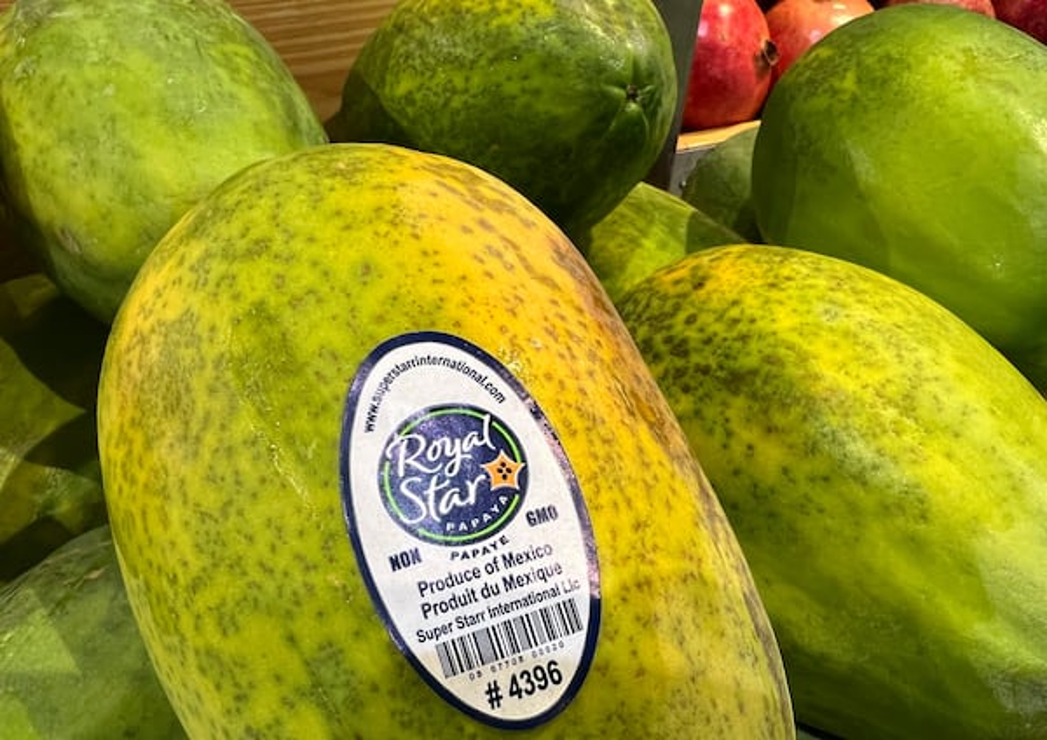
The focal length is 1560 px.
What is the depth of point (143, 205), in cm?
36.4
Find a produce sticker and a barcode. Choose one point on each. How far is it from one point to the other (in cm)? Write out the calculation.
Produce sticker: pixel (470, 527), depth ≈ 28.0 cm
Barcode: pixel (508, 637), depth ≈ 27.9 cm
Offset across the image ≈ 2.1 cm
Depth offset = 28.0 − 27.9 = 0.1 cm
Total distance = √(offset across the image² + depth offset²) = √(2.1² + 0.1²) = 2.1 cm
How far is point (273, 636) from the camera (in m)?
0.27
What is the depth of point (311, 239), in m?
0.30
